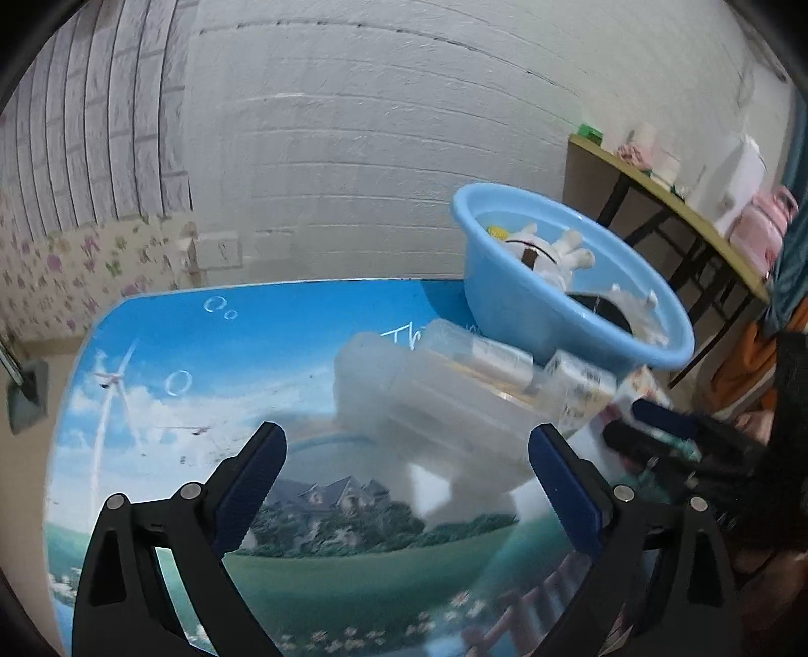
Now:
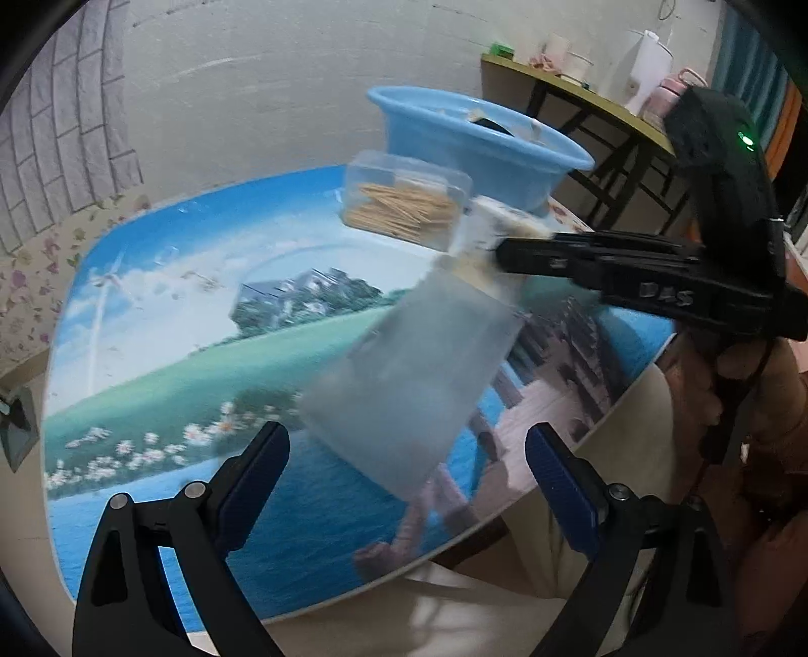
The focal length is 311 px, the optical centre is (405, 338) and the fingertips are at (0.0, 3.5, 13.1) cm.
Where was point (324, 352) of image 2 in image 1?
[350, 595]
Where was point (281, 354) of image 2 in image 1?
[300, 585]
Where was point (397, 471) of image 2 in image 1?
out of view
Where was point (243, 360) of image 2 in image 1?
[257, 582]
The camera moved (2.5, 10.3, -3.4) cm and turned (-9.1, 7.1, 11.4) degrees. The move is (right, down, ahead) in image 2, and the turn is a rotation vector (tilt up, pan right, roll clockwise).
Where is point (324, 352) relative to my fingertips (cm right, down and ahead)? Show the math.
In image 1: (350, 595)
Lens distortion: too large to triangulate
Depth by eye ≈ 16.1 cm
Right of the camera ≈ -4.4 cm
Down from the camera ≈ 0.8 cm
From the fingertips = (right, down, depth) - fingertips = (-4.4, 0.8, 16.1) - (0.0, 3.5, 13.1) = (-4.4, -2.7, 3.0) cm
Would closing now pinch that exact spot? no
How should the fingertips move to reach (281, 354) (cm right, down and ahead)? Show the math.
In image 1: (300, 585)
Lens distortion: too large to triangulate
Depth by eye ≈ 15.6 cm
Right of the camera ≈ -6.7 cm
Down from the camera ≈ 0.8 cm
From the fingertips = (right, down, depth) - fingertips = (-6.7, 0.8, 15.6) - (0.0, 3.5, 13.1) = (-6.7, -2.7, 2.5) cm
Would closing now pinch that exact spot? no
